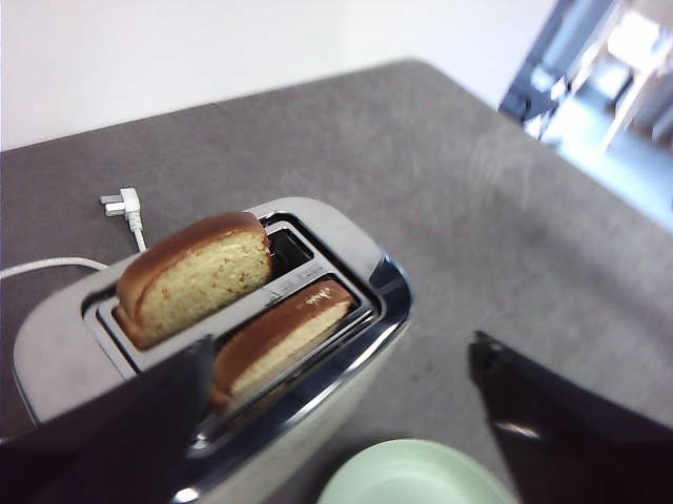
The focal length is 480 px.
Gripper's trailing side when heading for the toaster, camera view: right or left?
right
Suppose two grippers wait at opposite side edges of the image. Which one, left or right, has the longer reach to the toaster?
right
